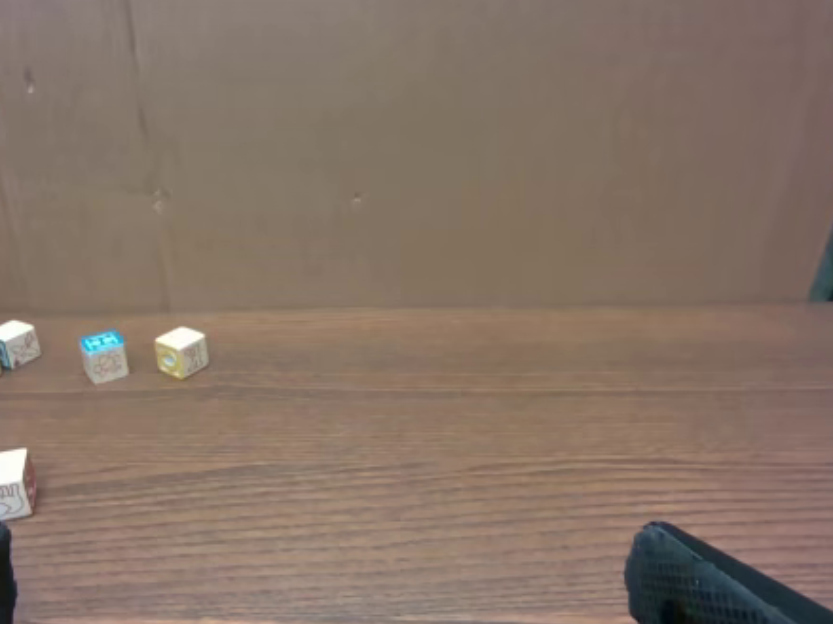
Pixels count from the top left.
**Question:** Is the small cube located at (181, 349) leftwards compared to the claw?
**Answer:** yes

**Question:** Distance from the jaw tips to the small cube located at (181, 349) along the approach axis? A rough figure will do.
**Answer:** approx. 37 cm

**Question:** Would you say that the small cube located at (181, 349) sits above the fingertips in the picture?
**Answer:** yes

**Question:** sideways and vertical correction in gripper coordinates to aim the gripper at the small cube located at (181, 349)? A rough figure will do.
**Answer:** left 13 cm, then down 15 cm

